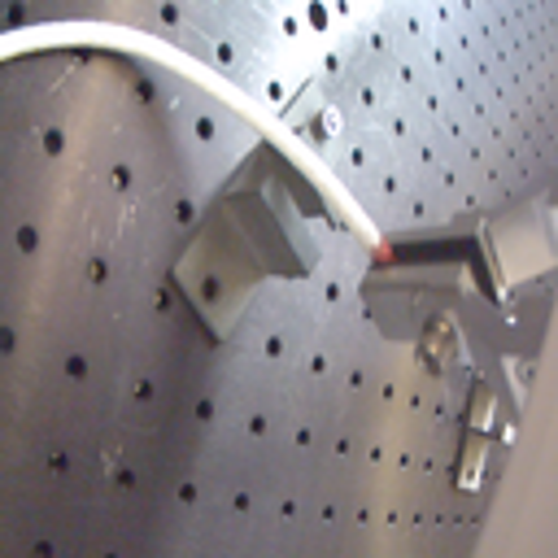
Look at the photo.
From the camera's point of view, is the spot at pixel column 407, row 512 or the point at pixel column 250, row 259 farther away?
Checking the point at pixel column 250, row 259 against the spot at pixel column 407, row 512, the farther from the camera turns out to be the spot at pixel column 407, row 512.
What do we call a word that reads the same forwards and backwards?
A palindrome
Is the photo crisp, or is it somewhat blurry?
The photo is somewhat blurry, with soft edges and little fine detail.
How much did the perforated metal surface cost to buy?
The photo gives no way to tell what the surface cost.
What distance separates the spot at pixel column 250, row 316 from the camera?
The scene depth at the spot at pixel column 250, row 316 is 174 mm.
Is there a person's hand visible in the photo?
No, there isn't a hand in view.
